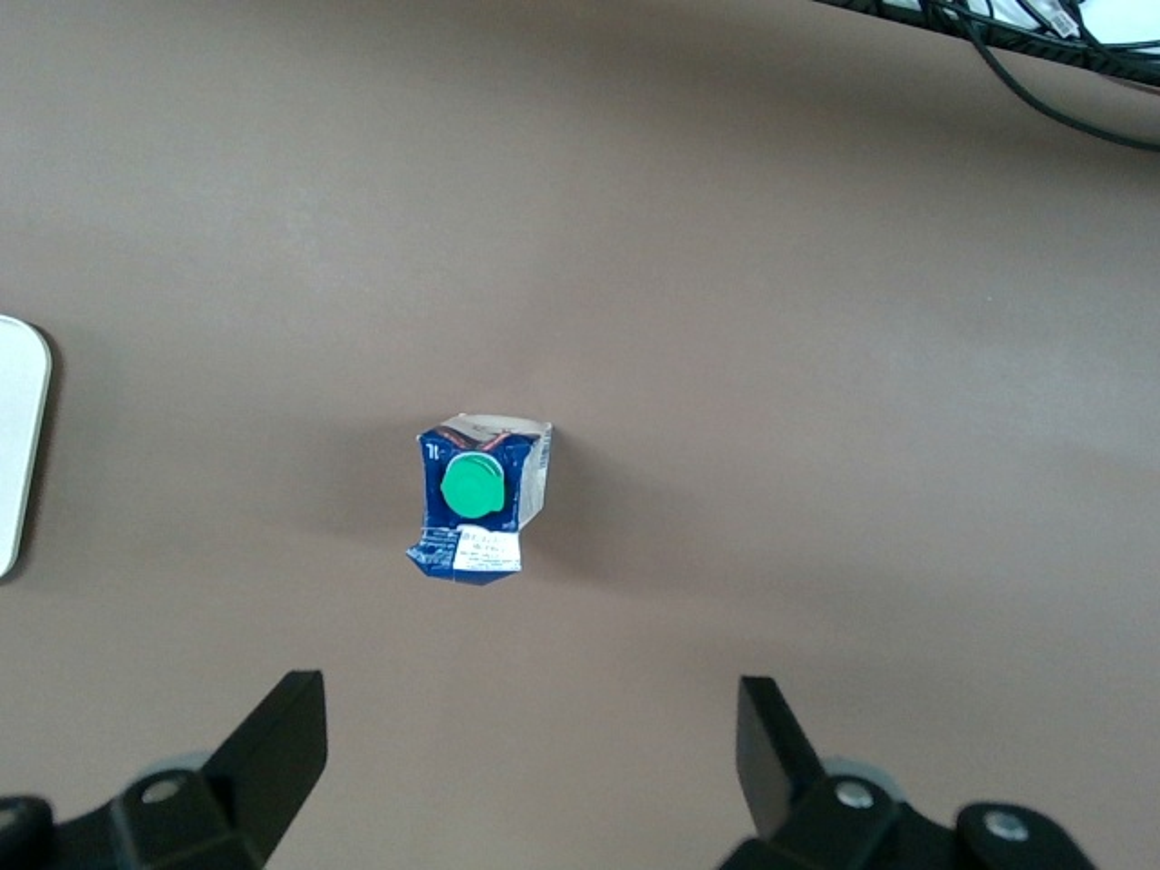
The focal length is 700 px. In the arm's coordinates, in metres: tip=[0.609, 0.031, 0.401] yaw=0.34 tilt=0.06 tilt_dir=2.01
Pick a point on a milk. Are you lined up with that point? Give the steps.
Milk: at (475, 502)
Where the gripper would land: (569, 484)
Gap right in the image ≈ -0.044 m
Gap up in the image ≈ 0.016 m (measured in the arm's xy plane; from this camera angle, the point appears below the landing spot)
Image right, in the arm's axes = (cos(yaw), sin(yaw)) = (cos(0.34), sin(0.34)) = (0.943, 0.333)
Image up, in the arm's axes = (-sin(yaw), cos(yaw)) = (-0.333, 0.943)
Move = gap right · image right + gap up · image up = -0.044 · (0.943, 0.333) + 0.016 · (-0.333, 0.943) = (-0.047, 0.000) m
Target = tip + move = (0.609, 0.031) + (-0.047, 0.000) = (0.562, 0.031) m
Distance to move = √((-0.047)² + 0.000²) = 0.047 m
Lined up (within 0.02 m)? 0.047 ≥ 0.02, so no
